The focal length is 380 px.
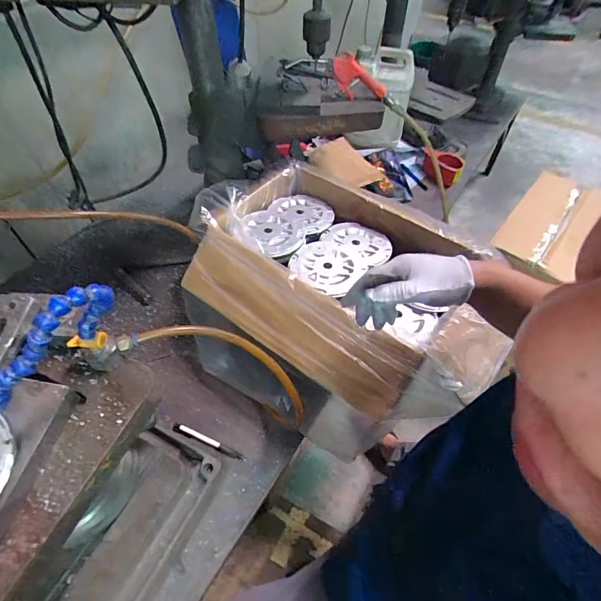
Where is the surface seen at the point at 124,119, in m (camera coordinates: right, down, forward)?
(-0.511, -0.526, 1.119)

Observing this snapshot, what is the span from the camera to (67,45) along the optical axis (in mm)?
913

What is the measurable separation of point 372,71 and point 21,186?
95.3 centimetres

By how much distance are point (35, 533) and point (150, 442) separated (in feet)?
0.97

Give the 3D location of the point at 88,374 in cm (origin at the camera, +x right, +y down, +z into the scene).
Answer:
(-22.7, 7.9, 41.2)

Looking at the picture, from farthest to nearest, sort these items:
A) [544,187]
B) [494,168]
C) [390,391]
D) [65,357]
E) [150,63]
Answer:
[494,168]
[544,187]
[150,63]
[390,391]
[65,357]

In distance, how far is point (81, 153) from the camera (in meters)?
1.20

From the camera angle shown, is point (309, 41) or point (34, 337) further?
point (309, 41)

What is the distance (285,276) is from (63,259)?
652 millimetres

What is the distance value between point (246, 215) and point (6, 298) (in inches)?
16.93

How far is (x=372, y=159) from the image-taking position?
1.08 meters

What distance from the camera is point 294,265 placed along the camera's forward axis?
2.234 feet

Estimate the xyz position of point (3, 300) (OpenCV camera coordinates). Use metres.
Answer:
(-0.320, 0.000, 0.415)

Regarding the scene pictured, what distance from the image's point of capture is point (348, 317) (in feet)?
1.93

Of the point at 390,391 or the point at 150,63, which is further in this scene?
the point at 150,63

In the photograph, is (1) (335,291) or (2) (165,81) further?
(2) (165,81)

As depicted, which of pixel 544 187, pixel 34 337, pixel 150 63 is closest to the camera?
pixel 34 337

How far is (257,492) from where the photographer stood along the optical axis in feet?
2.08

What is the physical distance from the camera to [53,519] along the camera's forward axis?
0.34m

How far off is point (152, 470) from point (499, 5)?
5.933 ft

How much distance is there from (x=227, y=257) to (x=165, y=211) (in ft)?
1.60

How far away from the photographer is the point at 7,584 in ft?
1.01

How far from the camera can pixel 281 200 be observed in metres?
0.81
